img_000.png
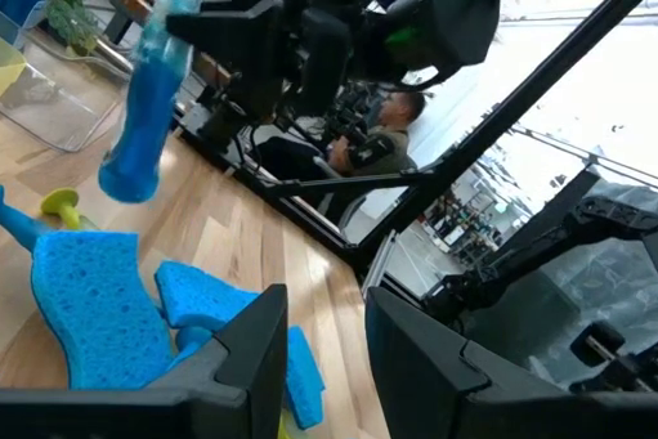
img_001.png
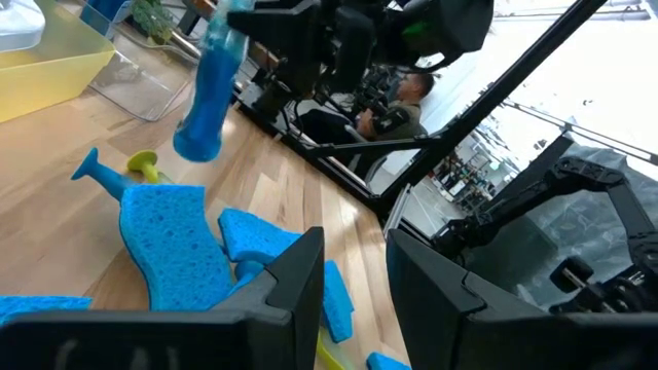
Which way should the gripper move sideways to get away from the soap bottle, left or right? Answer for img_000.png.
Right

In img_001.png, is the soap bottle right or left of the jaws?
Left

